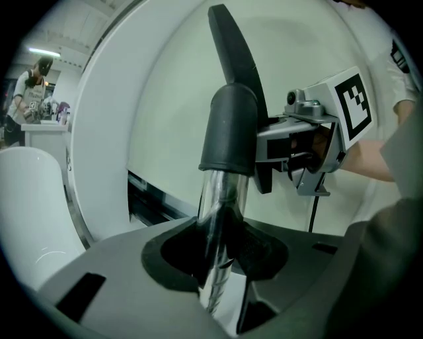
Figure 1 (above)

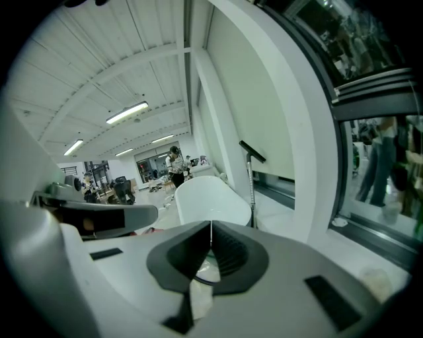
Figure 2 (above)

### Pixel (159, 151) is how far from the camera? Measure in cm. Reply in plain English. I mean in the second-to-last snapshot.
The distance from the camera to pixel (159, 151) comes out to 25.1 centimeters.

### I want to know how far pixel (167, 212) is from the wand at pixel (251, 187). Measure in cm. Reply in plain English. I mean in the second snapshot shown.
The wand at pixel (251, 187) lies at a distance from pixel (167, 212) of about 219.4 centimeters.

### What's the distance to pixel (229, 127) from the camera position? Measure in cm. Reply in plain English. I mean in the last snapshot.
The distance between the lens and pixel (229, 127) is 106.5 centimeters.

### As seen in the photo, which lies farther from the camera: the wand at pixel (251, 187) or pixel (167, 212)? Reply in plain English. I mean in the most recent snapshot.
In terms of distance to the camera, between the wand at pixel (251, 187) and pixel (167, 212) the larger belongs to pixel (167, 212).

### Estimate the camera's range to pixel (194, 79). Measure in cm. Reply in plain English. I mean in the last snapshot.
The estimated depth of pixel (194, 79) from the camera is 158.9 centimeters.

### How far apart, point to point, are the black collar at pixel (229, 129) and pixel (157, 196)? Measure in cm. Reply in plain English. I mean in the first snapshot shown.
In the real scene, the black collar at pixel (229, 129) and pixel (157, 196) are separated by 70.7 centimeters, point to point.

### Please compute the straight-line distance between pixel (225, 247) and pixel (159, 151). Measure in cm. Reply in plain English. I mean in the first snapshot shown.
The vector from pixel (225, 247) to pixel (159, 151) has a length of 26.4 centimeters.

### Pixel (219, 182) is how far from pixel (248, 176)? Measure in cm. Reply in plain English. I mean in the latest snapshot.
In the real scene, pixel (248, 176) and pixel (219, 182) are separated by 47.2 centimeters, point to point.

